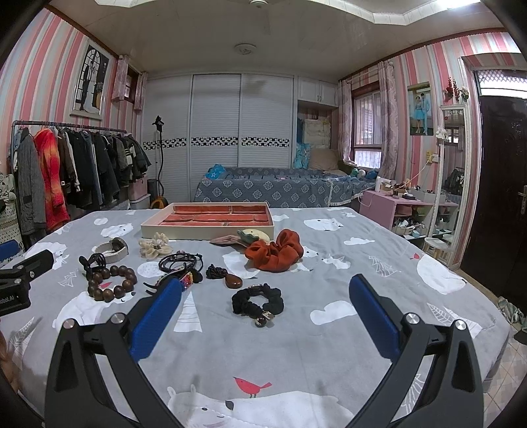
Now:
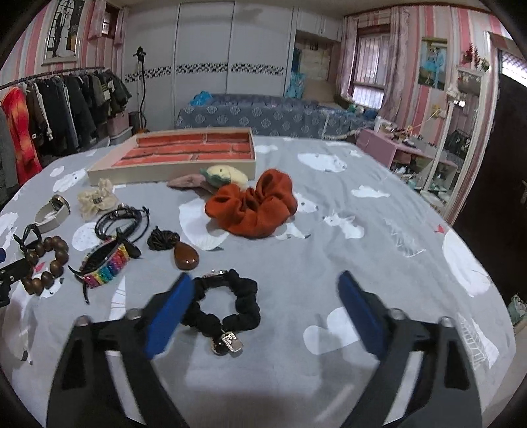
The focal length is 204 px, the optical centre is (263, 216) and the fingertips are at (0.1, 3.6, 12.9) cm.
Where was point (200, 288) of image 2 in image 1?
[247, 294]
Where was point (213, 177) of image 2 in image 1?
[247, 235]
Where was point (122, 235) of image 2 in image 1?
[187, 267]
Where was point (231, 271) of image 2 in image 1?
[265, 284]
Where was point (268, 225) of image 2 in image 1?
[285, 263]
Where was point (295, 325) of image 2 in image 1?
[305, 312]
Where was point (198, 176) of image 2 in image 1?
[235, 236]
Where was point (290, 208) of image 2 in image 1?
[298, 252]
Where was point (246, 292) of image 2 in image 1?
[275, 294]
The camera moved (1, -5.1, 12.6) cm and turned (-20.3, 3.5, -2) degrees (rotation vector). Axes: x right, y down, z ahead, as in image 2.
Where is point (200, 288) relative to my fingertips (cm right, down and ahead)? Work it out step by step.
Same point in image 1: (247, 294)
Lens distortion: small
Corrected for the turn = (247, 294) rotated by (20.3, -3.5, 2) degrees = (234, 218)
Parallax in y = 218 - 288 = -70 px
Pixels from centre = 218 - 216 = 2 px
Depth = (focal length * move down - pixels from centre * move ahead) / parallax = (204 * (-5.1) - 2 * 12.6) / (-70) = (-1040.4 - 25.2) / (-70) = -1065.6 / (-70) = 15.2 cm
Right of the camera ~ -5.2 cm
Down from the camera ~ 5.9 cm
From the fingertips = (right, down, depth) - fingertips = (-5.2, 5.9, 15.2) - (0.1, 3.6, 12.9) = (-5.3, 2.3, 2.3) cm
Would the fingertips close on that exact spot? no
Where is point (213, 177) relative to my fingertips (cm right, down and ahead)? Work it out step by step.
Same point in image 1: (247, 235)
Lens distortion: too large to triangulate
Depth ~ 24.8 cm
Right of the camera ~ -6.3 cm
Down from the camera ~ -4.9 cm
From the fingertips = (right, down, depth) - fingertips = (-6.3, -4.9, 24.8) - (0.1, 3.6, 12.9) = (-6.4, -8.5, 11.9) cm
Would the fingertips close on that exact spot? no
